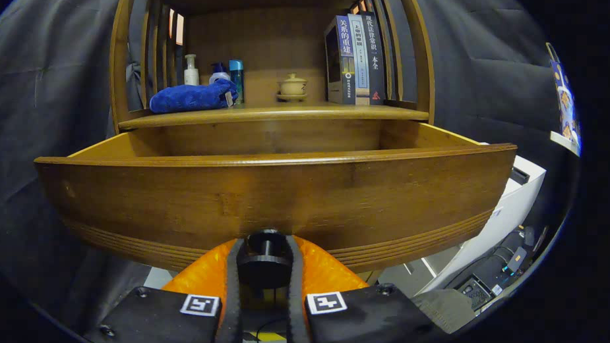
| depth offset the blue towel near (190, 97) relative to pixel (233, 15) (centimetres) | -15.9 |
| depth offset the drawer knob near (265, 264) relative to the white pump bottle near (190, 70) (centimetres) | -43.4 |
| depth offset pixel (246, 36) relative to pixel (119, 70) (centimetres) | 34.6 |
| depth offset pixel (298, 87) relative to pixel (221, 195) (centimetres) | 46.7 |
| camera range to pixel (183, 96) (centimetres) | 36.8 |
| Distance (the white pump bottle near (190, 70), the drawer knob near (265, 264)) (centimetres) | 69.4 |
